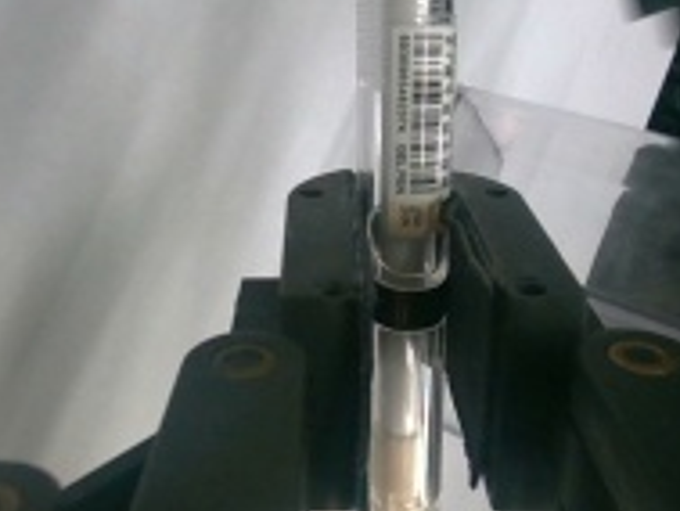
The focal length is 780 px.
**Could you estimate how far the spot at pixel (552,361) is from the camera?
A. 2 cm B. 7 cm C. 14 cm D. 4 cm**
B.

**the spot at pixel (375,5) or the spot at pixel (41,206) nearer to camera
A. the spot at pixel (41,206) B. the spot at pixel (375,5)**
B.

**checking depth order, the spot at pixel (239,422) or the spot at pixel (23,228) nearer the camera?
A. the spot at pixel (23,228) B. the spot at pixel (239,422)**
B.

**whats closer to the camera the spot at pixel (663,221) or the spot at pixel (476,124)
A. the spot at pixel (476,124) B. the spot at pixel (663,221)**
B.

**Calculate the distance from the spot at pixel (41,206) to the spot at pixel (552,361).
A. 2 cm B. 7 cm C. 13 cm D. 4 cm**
B.

